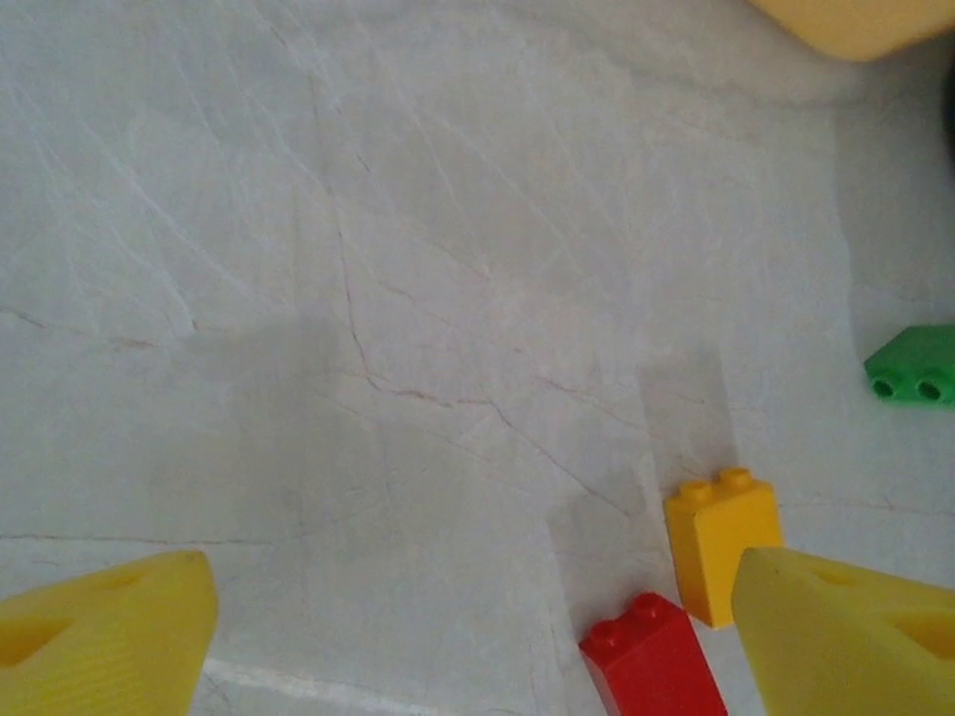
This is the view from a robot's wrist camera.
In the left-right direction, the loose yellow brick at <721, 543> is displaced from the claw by 7.6 centimetres to the right.
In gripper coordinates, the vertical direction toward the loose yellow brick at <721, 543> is down.
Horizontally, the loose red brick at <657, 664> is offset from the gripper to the right.
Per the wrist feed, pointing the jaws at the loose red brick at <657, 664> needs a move down.
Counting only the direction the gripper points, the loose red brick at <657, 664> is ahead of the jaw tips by 4.6 centimetres.
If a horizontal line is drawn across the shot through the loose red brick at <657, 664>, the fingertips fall above it.
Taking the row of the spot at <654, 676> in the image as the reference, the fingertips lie above it.
